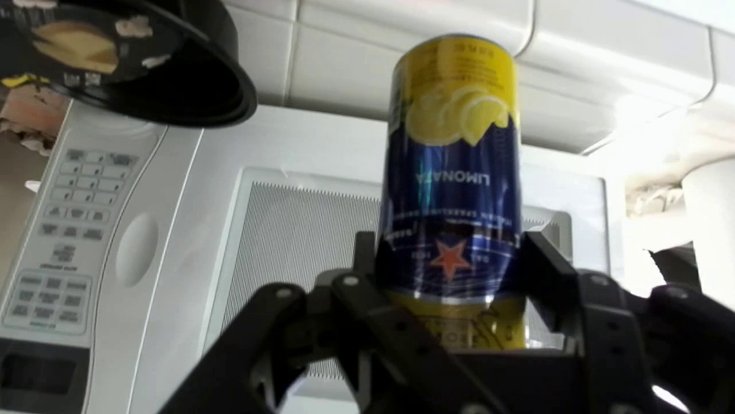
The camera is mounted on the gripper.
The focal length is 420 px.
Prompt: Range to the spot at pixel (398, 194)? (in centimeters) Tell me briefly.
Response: 15.3 centimeters, roughly.

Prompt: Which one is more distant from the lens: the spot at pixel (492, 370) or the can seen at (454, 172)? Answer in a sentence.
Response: The can seen at (454, 172) is further.

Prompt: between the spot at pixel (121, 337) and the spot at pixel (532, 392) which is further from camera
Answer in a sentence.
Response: The spot at pixel (121, 337) is more distant.

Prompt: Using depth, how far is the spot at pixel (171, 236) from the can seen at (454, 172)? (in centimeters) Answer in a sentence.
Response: They're about 31.4 centimeters apart.

